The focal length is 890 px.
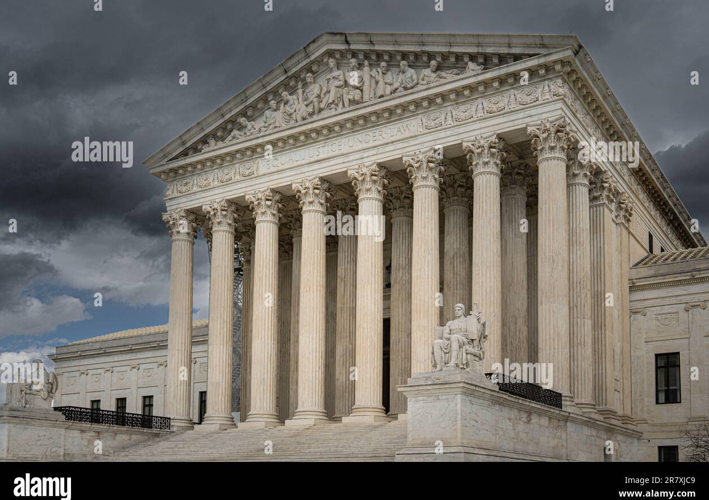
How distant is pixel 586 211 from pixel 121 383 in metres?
36.3

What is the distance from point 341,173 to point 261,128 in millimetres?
5555

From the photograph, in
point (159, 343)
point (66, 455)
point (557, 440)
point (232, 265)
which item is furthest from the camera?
point (159, 343)

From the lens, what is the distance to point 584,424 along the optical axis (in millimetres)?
32636

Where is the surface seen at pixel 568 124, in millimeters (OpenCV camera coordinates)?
(8304, -4873, 34485)

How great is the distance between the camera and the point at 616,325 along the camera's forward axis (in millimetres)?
38802

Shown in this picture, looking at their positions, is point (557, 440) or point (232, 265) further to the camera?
point (232, 265)

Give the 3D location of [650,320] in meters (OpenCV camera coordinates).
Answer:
(13.45, 3.21, 40.40)

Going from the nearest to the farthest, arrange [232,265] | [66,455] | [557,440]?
[557,440]
[66,455]
[232,265]

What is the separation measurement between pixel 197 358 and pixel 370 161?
23.0 meters

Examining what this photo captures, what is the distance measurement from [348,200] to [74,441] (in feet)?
56.1

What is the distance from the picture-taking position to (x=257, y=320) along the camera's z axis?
41.4m

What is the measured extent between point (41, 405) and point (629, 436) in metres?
24.7

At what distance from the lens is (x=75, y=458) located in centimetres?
3725

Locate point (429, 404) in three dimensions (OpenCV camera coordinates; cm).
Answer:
(223, 462, 2653)

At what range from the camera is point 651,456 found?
38378 mm

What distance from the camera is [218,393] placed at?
41697 mm

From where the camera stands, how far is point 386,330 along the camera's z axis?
4627cm

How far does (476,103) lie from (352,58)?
23.3 ft

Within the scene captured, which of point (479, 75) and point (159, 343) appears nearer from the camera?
point (479, 75)

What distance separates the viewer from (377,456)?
97.0ft

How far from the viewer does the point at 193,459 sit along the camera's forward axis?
116ft

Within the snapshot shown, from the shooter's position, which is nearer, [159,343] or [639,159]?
[639,159]
